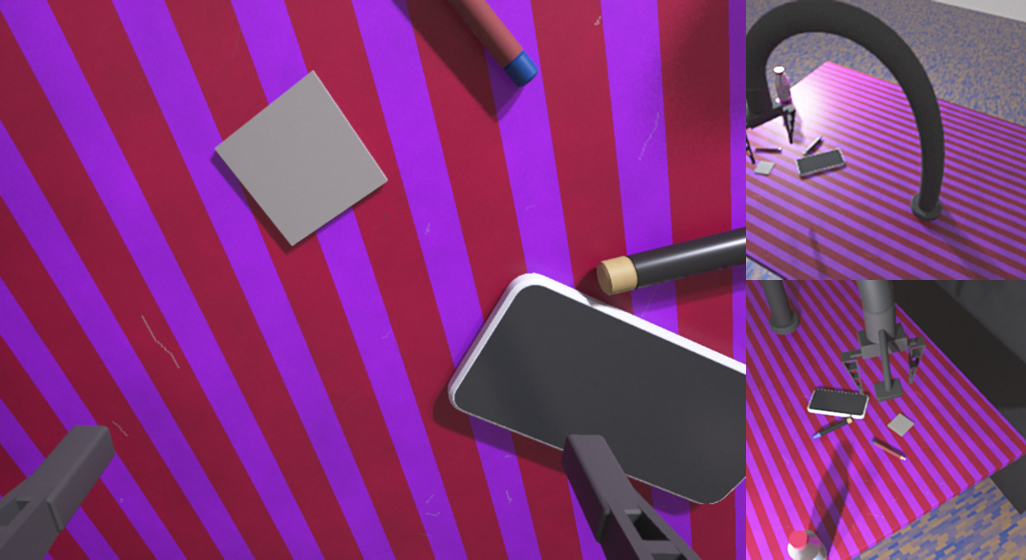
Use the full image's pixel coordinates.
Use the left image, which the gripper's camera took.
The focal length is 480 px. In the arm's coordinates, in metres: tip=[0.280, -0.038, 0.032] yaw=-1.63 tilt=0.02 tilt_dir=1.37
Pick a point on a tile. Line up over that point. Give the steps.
Tile: pixel (302, 160)
Spot straight below the gripper: (361, 286)
Offset right in the picture ≈ -0.022 m
Offset up in the picture ≈ 0.052 m
Picture right, in the arm's axes = (cos(yaw), sin(yaw)) = (cos(-1.63), sin(-1.63)) = (-0.059, -0.998)
Picture up, in the arm's axes = (-sin(yaw), cos(yaw)) = (0.998, -0.059)
Move = offset right * picture right + offset up * picture up = -0.022 * (-0.059, -0.998) + 0.052 * (0.998, -0.059) = (0.053, 0.019) m
Target = tip + move = (0.280, -0.038) + (0.053, 0.019) = (0.333, -0.019) m
Length of the move = sqrt(0.053^2 + 0.019^2) = 0.056 m
Already lined up (within 0.02 m)? 0.056 >= 0.02, so no
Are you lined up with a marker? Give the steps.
Marker: pixel (673, 261)
Spot straight below the gripper: (361, 286)
Offset right in the picture ≈ 0.115 m
Offset up in the picture ≈ 0.019 m
Picture right, in the arm's axes = (cos(yaw), sin(yaw)) = (cos(-1.63), sin(-1.63)) = (-0.059, -0.998)
Picture up, in the arm's axes = (-sin(yaw), cos(yaw)) = (0.998, -0.059)
Move = offset right * picture right + offset up * picture up = 0.115 * (-0.059, -0.998) + 0.019 * (0.998, -0.059) = (0.012, -0.116) m
Target = tip + move = (0.280, -0.038) + (0.012, -0.116) = (0.292, -0.154) m
Length of the move = sqrt(0.012^2 + (-0.116)^2) = 0.117 m
Lined up (within 0.02 m)? 0.117 >= 0.02, so no
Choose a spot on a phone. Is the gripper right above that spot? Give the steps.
Phone: pixel (608, 388)
Spot straight below the gripper: (361, 286)
Offset right in the picture ≈ 0.107 m
Offset up in the picture ≈ -0.041 m
Picture right, in the arm's axes = (cos(yaw), sin(yaw)) = (cos(-1.63), sin(-1.63)) = (-0.059, -0.998)
Picture up, in the arm's axes = (-sin(yaw), cos(yaw)) = (0.998, -0.059)
Move = offset right * picture right + offset up * picture up = 0.107 * (-0.059, -0.998) + (-0.041) * (0.998, -0.059) = (-0.047, -0.104) m
Target = tip + move = (0.280, -0.038) + (-0.047, -0.104) = (0.233, -0.142) m
Length of the move = sqrt((-0.047)^2 + (-0.104)^2) = 0.114 m
Lined up (within 0.02 m)? 0.114 >= 0.02, so no
